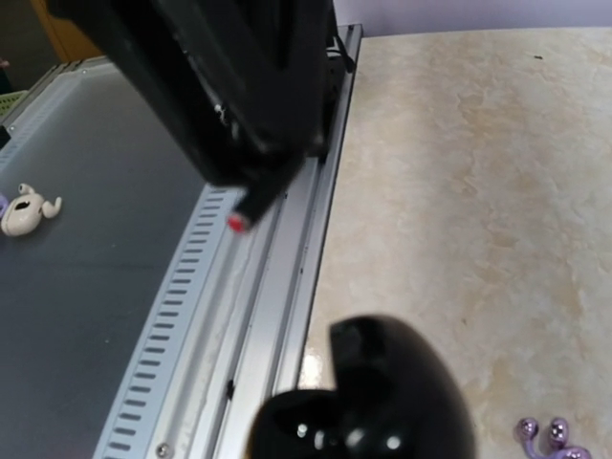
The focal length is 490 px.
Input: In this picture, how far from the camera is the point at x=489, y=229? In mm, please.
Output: 369 mm
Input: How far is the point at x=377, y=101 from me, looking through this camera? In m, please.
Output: 0.530 m
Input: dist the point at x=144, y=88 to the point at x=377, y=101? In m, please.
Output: 0.451 m
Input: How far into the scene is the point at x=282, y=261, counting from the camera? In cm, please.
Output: 39.0 cm
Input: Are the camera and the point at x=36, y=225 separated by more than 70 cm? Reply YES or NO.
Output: NO
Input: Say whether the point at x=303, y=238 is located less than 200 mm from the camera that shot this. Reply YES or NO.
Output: NO
